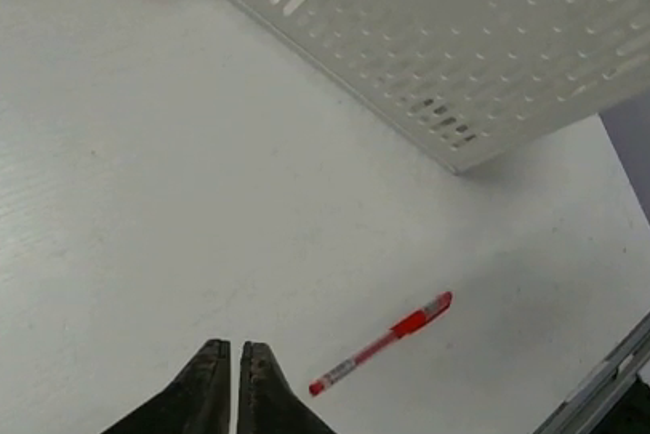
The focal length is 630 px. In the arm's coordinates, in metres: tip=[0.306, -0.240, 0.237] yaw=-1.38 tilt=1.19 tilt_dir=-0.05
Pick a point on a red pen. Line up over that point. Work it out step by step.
Red pen: at (421, 317)
Spot straight below the gripper: (39, 398)
Offset right in the image ≈ 0.272 m
Offset up in the image ≈ 0.069 m
Image right, in the arm's axes = (cos(yaw), sin(yaw)) = (cos(-1.38), sin(-1.38)) = (0.190, -0.982)
Image up, in the arm's axes = (-sin(yaw), cos(yaw)) = (0.982, 0.190)
Move = offset right × image right + offset up × image up = 0.272 × (0.190, -0.982) + 0.069 × (0.982, 0.190) = (0.119, -0.254) m
Target = tip + move = (0.306, -0.240) + (0.119, -0.254) = (0.425, -0.494) m
Distance to move = √(0.119² + (-0.254)²) = 0.280 m
Lined up before moving (within 0.02 m)? 0.280 ≥ 0.02, so no
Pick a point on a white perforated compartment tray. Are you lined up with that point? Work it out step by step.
White perforated compartment tray: at (479, 66)
Spot straight below the gripper: (39, 398)
Offset right in the image ≈ 0.244 m
Offset up in the image ≈ 0.222 m
Image right, in the arm's axes = (cos(yaw), sin(yaw)) = (cos(-1.38), sin(-1.38)) = (0.190, -0.982)
Image up, in the arm's axes = (-sin(yaw), cos(yaw)) = (0.982, 0.190)
Move = offset right × image right + offset up × image up = 0.244 × (0.190, -0.982) + 0.222 × (0.982, 0.190) = (0.264, -0.197) m
Target = tip + move = (0.306, -0.240) + (0.264, -0.197) = (0.570, -0.437) m
Distance to move = √(0.264² + (-0.197)²) = 0.329 m
Lined up (within 0.02 m)? 0.329 ≥ 0.02, so no
